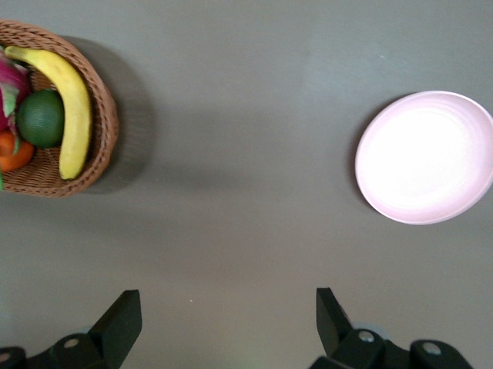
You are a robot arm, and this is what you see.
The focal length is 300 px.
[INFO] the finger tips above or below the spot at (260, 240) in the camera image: below
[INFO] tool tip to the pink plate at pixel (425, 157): 0.407 metres
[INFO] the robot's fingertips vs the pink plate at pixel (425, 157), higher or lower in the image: lower
